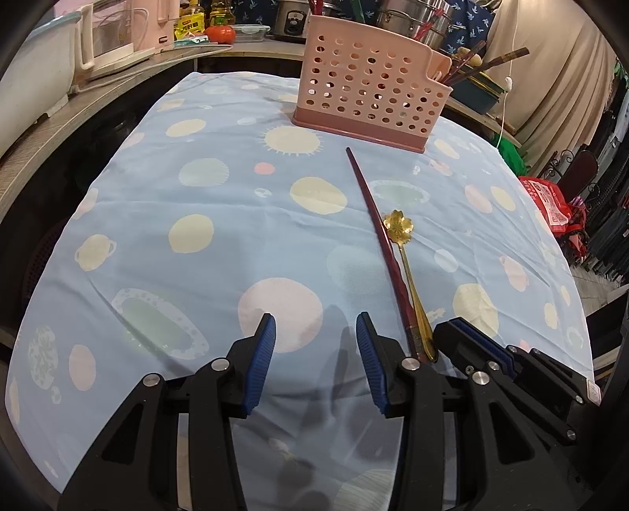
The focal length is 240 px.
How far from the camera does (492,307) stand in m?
0.16

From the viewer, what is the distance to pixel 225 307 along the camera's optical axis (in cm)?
13.1

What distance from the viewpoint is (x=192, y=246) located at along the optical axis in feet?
0.49

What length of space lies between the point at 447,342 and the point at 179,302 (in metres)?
0.16

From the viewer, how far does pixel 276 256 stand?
15.7 cm

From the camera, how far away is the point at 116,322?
109 millimetres

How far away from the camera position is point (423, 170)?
26.0cm

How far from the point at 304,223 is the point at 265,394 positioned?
4.72 inches

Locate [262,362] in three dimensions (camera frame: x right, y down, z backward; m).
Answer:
(-0.022, 0.044, -0.092)

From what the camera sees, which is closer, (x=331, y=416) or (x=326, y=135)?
(x=331, y=416)

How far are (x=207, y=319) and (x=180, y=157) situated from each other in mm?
171

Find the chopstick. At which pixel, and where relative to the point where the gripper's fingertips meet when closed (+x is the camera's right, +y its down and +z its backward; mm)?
[377, 224], offset (50, -60, -58)

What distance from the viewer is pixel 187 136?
0.743 feet

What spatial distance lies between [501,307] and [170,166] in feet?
1.10

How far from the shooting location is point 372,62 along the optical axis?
0.20m

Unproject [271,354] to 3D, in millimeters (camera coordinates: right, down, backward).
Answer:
(-21, 48, -110)

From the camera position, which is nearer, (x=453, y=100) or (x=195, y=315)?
(x=195, y=315)

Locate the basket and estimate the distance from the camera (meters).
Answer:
[369, 90], 0.226 meters

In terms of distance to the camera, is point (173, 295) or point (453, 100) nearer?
point (173, 295)
